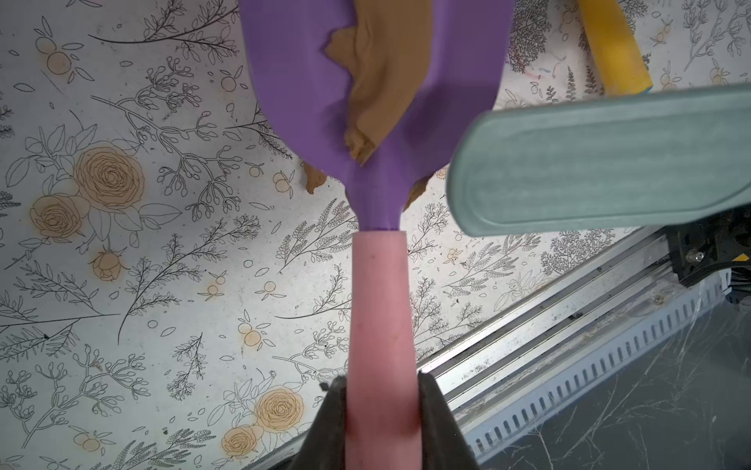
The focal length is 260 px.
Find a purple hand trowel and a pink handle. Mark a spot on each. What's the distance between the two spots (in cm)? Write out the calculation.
Purple hand trowel: at (301, 85), depth ~ 7.4 cm
Pink handle: at (384, 436), depth ~ 7.1 cm
Difference in the image plane ~ 9.3 cm
Depth difference = 7.4 - 7.1 = 0.3 cm
Total distance = sqrt(difference in the image plane**2 + depth difference**2) = sqrt(9.3**2 + 0.3**2) = 9.3 cm
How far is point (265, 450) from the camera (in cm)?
23.0
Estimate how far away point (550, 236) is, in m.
0.247
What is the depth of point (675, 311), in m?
0.293
